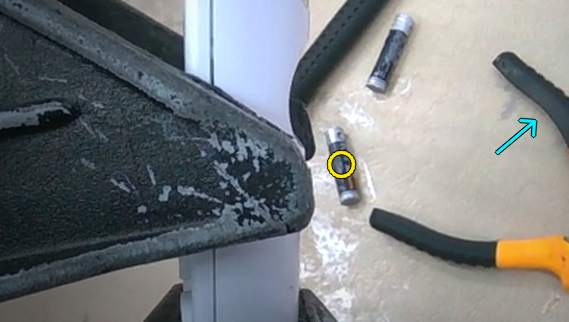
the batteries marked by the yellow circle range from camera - 31.4cm
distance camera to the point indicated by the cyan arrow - 28.5cm
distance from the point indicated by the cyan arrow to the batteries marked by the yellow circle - 9.2cm
